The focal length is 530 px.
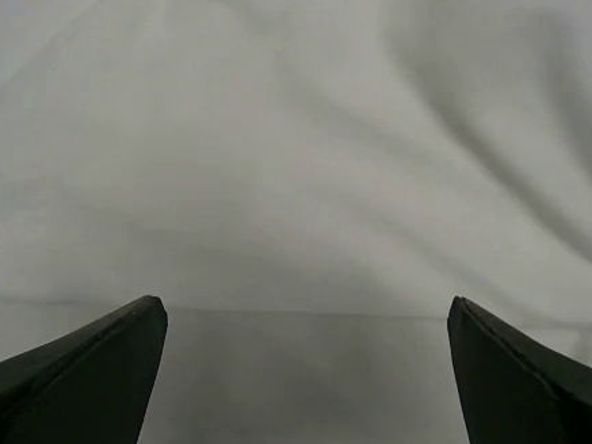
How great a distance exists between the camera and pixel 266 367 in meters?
0.226

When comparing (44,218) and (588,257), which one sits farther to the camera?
(44,218)

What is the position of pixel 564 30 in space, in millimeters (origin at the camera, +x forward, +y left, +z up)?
(204, -105, 75)

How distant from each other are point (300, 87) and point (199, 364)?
12.4 centimetres

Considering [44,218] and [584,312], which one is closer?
[584,312]

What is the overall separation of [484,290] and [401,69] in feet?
0.313

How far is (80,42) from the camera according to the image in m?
0.225

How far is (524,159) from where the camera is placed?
20.9cm

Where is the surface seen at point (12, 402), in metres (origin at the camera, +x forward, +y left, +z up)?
(0.080, 0.042, -0.027)

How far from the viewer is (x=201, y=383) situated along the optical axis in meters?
0.230

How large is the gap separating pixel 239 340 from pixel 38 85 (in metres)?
0.135

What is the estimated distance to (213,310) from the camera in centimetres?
22.7

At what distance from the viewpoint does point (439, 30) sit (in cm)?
20.9

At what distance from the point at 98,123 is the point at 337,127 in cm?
9.9

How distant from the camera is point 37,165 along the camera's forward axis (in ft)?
0.754

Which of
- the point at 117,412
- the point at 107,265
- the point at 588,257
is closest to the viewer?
the point at 117,412

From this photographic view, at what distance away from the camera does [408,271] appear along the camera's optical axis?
0.217 metres

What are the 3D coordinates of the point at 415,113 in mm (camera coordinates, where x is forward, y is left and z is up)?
(212, -48, 43)

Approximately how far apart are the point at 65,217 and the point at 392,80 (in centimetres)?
14.7

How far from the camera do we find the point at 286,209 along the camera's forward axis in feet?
0.722

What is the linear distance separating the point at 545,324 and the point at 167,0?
0.667ft

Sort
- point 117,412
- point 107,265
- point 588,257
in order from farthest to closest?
point 107,265 → point 588,257 → point 117,412

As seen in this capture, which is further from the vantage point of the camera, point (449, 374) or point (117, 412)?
point (449, 374)
